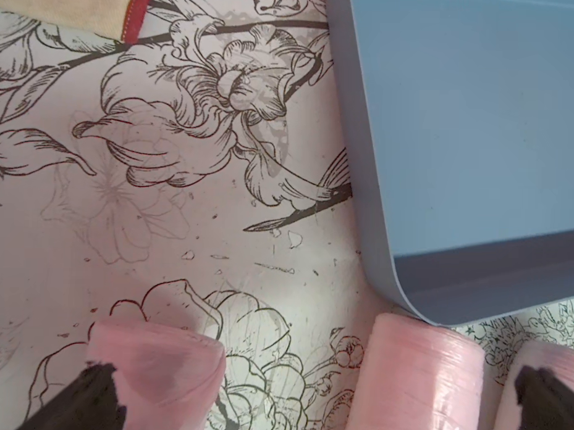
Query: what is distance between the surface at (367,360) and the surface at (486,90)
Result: ~16.5 cm
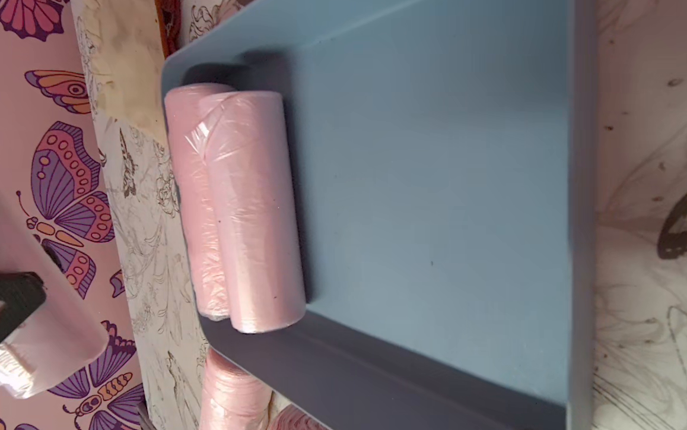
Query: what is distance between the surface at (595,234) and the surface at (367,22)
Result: ~12.9 cm
